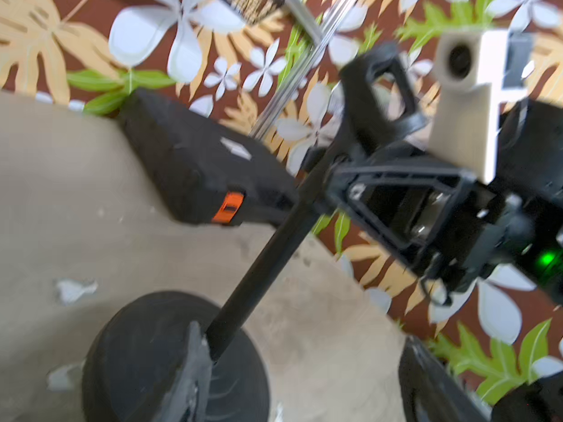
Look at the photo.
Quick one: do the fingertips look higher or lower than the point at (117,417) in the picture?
The fingertips are higher in the picture.
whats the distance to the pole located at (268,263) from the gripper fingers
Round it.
It's 3 inches.
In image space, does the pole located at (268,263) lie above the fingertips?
Yes.
